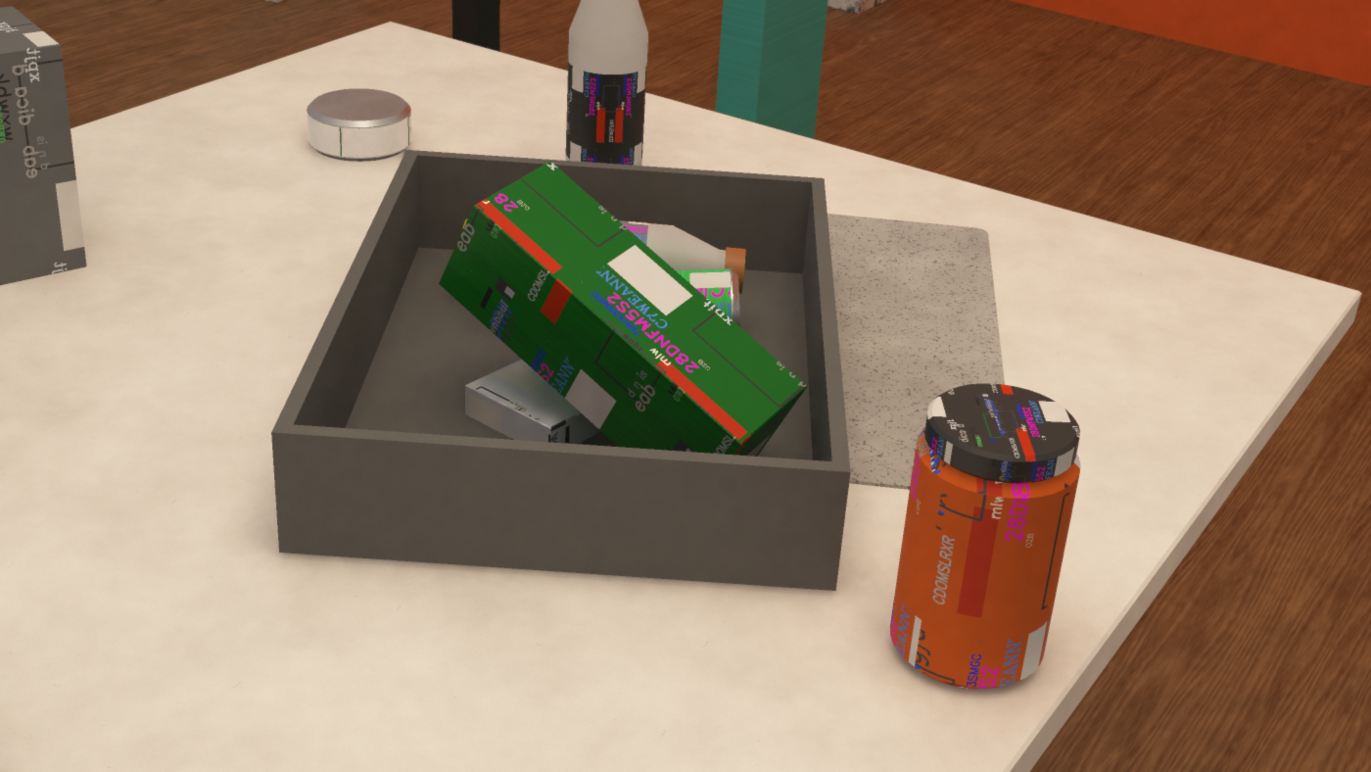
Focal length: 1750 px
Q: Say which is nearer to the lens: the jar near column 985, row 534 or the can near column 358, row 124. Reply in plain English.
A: When the jar near column 985, row 534 and the can near column 358, row 124 are compared by distance to the camera, the closer is the jar.
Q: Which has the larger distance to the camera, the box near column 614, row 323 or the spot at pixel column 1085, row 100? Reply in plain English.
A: Of the box near column 614, row 323 and the spot at pixel column 1085, row 100, the one with the larger depth is the spot at pixel column 1085, row 100.
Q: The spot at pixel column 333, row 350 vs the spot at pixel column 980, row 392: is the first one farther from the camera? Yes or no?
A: Yes
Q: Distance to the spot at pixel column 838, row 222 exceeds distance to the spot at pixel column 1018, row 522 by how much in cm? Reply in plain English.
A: Along the optical axis, the spot at pixel column 838, row 222 is offset behind the spot at pixel column 1018, row 522 by 55.1 centimeters.
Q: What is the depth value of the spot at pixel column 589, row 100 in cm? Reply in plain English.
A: The distance from the camera to the spot at pixel column 589, row 100 is 132.0 centimeters.
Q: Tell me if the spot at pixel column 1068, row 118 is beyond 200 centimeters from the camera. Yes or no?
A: Yes
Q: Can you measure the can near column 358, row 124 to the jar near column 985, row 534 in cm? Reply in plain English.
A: A straight line from the can near column 358, row 124 to the jar near column 985, row 534 would be 76.7 centimeters long.
